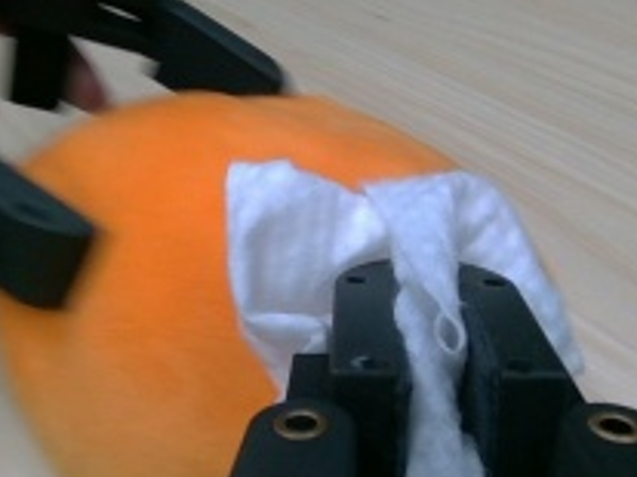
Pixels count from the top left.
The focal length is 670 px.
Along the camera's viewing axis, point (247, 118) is 141 millimetres out.
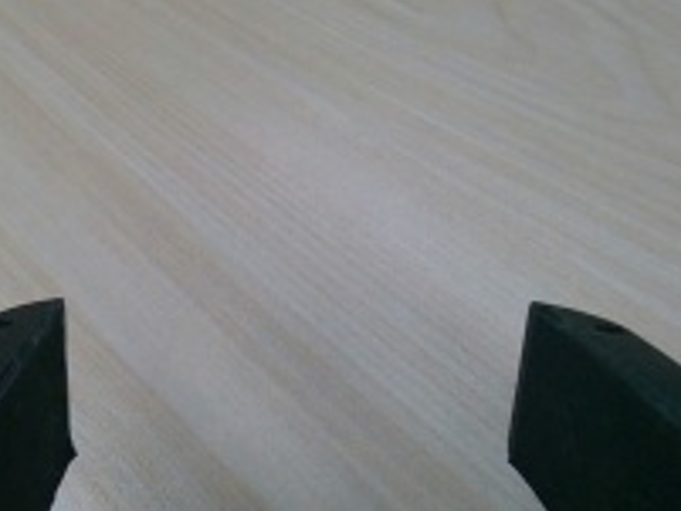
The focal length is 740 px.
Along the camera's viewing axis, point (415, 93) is 192 millimetres out.
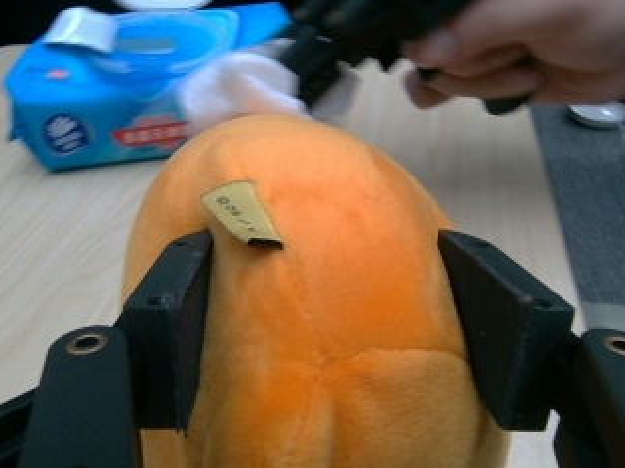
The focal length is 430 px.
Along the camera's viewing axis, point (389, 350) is 79 millimetres out.
